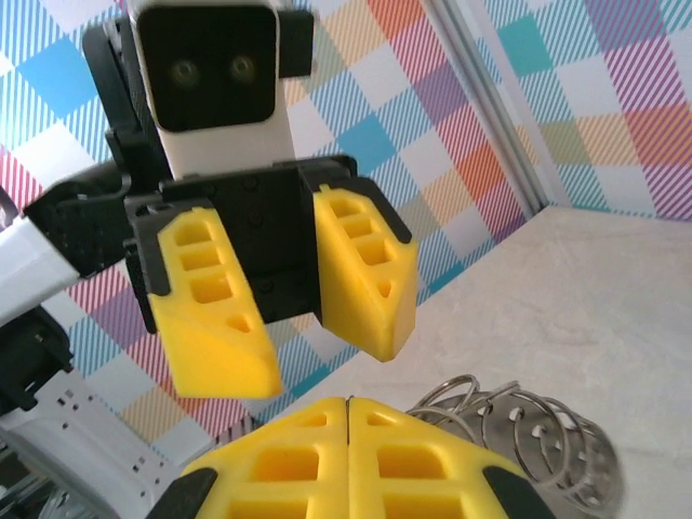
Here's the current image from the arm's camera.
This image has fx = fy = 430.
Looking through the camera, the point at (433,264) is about 86.8 cm away.
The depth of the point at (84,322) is 71.6 cm.
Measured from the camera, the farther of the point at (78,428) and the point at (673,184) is the point at (673,184).
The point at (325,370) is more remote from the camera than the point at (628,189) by 18.2 cm.
